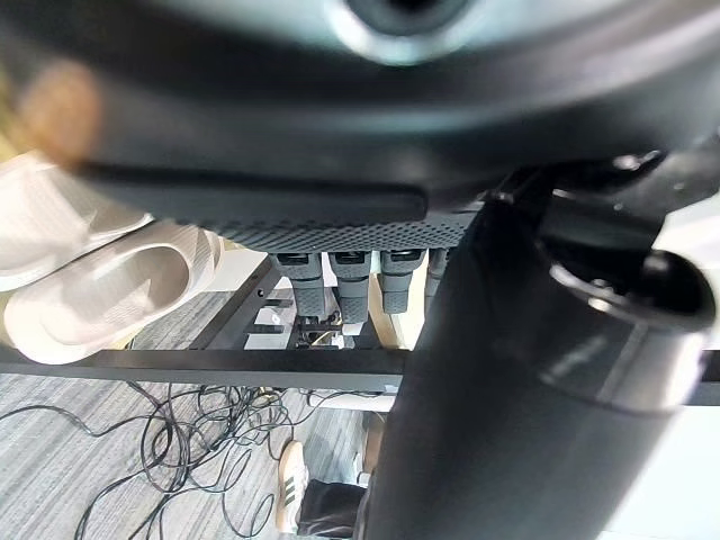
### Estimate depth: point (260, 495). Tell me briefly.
Estimated at 1.060 m.

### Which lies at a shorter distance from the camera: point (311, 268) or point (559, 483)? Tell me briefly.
Point (559, 483), by the look of it.

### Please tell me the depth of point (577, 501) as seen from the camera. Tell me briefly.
Maybe 0.061 m.

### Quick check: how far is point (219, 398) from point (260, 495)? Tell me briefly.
roughly 0.404 m

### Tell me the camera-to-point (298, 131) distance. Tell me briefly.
Roughly 0.051 m from the viewpoint.

